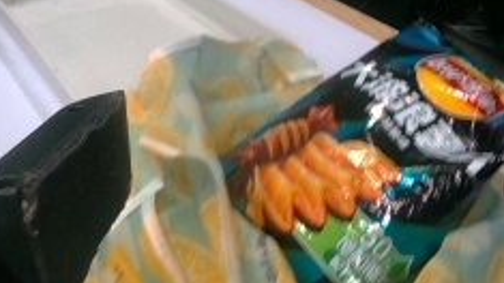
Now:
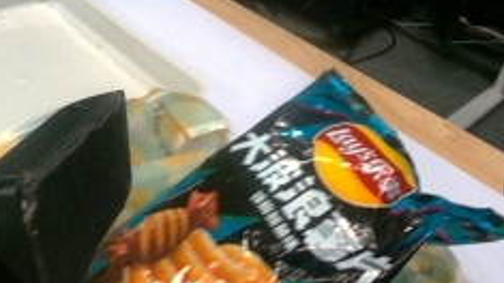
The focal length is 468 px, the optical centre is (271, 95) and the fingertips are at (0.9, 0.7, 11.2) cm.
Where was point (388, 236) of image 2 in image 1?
[488, 140]
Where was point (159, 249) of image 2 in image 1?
[285, 150]
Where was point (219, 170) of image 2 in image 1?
[333, 89]
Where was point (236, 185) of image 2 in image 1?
[352, 98]
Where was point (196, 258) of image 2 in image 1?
[320, 154]
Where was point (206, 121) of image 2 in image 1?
[304, 68]
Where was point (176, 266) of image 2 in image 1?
[303, 161]
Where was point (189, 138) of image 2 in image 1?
[288, 83]
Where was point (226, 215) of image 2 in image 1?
[344, 120]
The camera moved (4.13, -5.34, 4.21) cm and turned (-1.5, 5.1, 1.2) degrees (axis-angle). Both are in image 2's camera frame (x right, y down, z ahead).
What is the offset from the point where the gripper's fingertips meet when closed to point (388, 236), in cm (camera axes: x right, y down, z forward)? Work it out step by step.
Same point in image 1: (488, 140)
Lens distortion: small
Without the rotation = (488, 140) rotated by (1.5, -5.1, -1.2) degrees = (440, 122)
Disparity in y = 122 - 236 = -114 px
Pixels from centre = 122 - 95 = 27 px
Depth = (focal length * move down - pixels from centre * move ahead) / disparity = (468 * (-5.34) - 27 * 4.21) / (-114) = (-2499.12 - 113.67) / (-114) = -2612.79 / (-114) = 22.9 cm
Right of the camera = (x - centre x) * depth / focal length = (388 - 271) * 22.9 / 468 = 5.7 cm
Down from the camera = (y - centre y) * depth / focal length = (236 - 95) * 22.9 / 468 = 6.9 cm
Offset = (right, down, depth) - fingertips = (5.7, 6.9, 22.9) - (0.9, 0.7, 11.2) = (4.8, 6.2, 11.7) cm
Is that point where the fingertips would close? no
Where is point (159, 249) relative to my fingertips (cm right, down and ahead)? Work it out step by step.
Same point in image 1: (285, 150)
Lens distortion: small
Without the rotation = (285, 150) rotated by (1.5, -5.1, -1.2) degrees = (244, 138)
Disparity in y = 138 - 249 = -111 px
Pixels from centre = 138 - 95 = 43 px
Depth = (focal length * move down - pixels from centre * move ahead) / disparity = (468 * (-5.34) - 43 * 4.21) / (-111) = (-2499.12 - 181.03) / (-111) = -2680.15 / (-111) = 24.1 cm
Right of the camera = (x - centre x) * depth / focal length = (159 - 271) * 24.1 / 468 = -5.8 cm
Down from the camera = (y - centre y) * depth / focal length = (249 - 95) * 24.1 / 468 = 7.9 cm
Offset = (right, down, depth) - fingertips = (-5.8, 7.9, 24.1) - (0.9, 0.7, 11.2) = (-6.7, 7.2, 12.9) cm
Is that point where the fingertips would close? no
